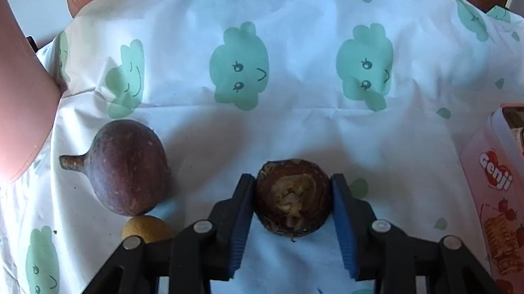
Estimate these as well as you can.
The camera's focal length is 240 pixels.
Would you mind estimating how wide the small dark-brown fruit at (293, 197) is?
Roughly 35 mm.
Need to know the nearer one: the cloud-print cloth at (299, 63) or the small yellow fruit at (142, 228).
The small yellow fruit.
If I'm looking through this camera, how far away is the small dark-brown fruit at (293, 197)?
Roughly 100 mm.
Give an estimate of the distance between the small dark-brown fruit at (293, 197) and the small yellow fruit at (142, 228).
Roughly 72 mm.
